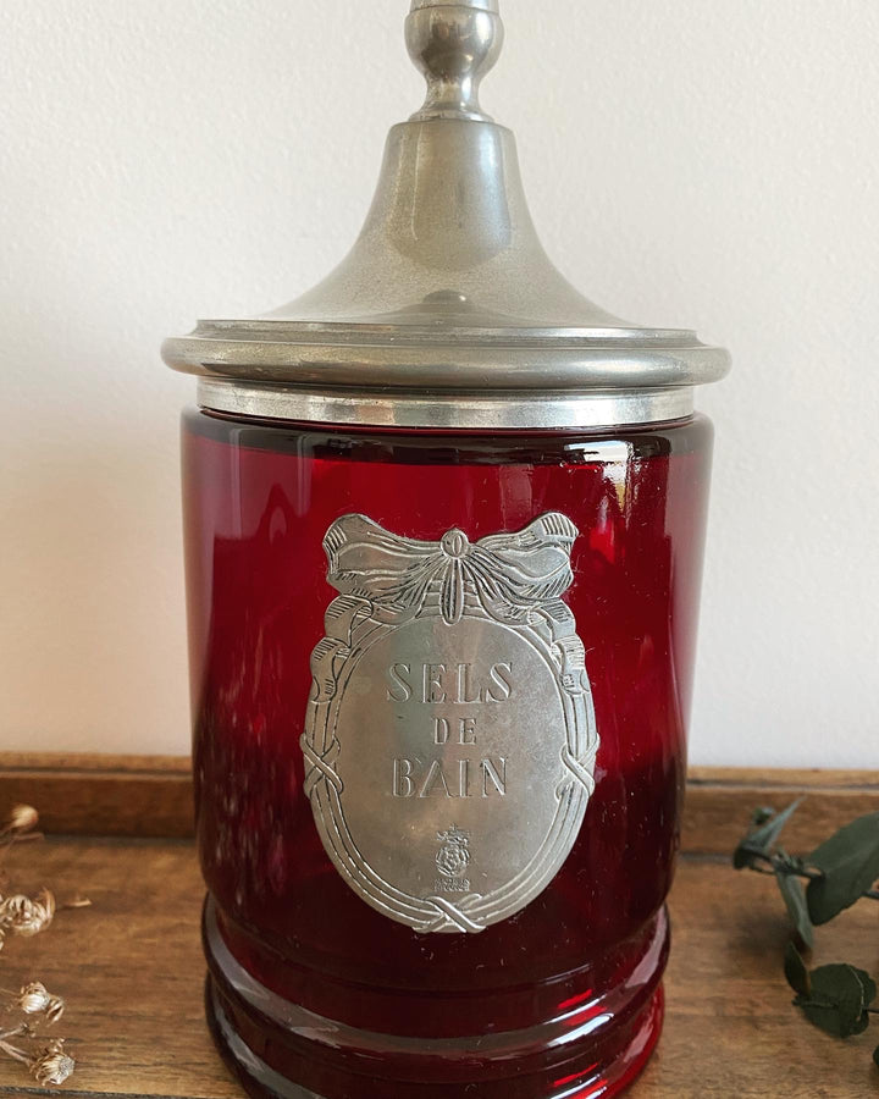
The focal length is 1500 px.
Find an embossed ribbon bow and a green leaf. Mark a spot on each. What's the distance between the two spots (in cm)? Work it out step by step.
Embossed ribbon bow: at (453, 565), depth ≈ 26.6 cm
Green leaf: at (796, 906), depth ≈ 35.4 cm
Difference across the image ≈ 11.6 cm
Depth difference = 35.4 - 26.6 = 8.8 cm
Total distance = sqrt(difference across the image^2 + depth difference^2) = sqrt(11.6^2 + 8.8^2) = 14.6 cm
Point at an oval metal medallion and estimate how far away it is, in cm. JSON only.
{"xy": [448, 721], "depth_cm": 27.0}
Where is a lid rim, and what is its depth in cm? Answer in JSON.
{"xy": [451, 365], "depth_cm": 25.3}
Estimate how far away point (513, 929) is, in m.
0.29
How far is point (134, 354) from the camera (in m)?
0.38
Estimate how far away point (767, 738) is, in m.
0.41
